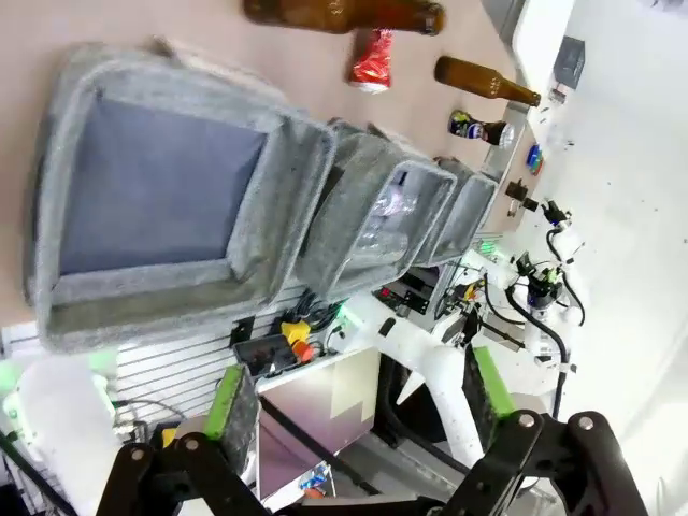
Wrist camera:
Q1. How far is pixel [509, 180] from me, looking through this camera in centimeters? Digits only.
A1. 189.3

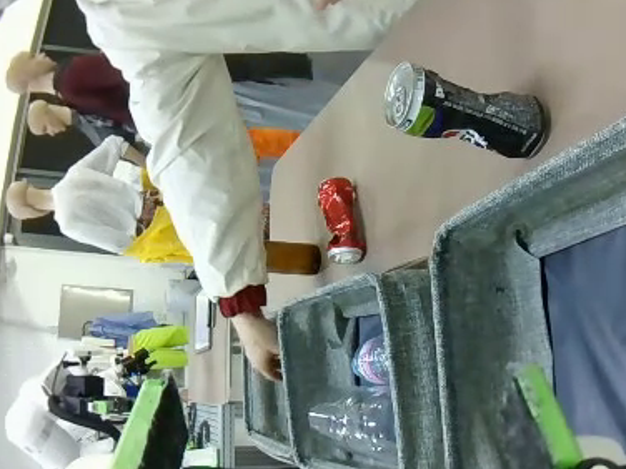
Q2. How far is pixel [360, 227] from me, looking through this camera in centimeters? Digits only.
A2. 84.7

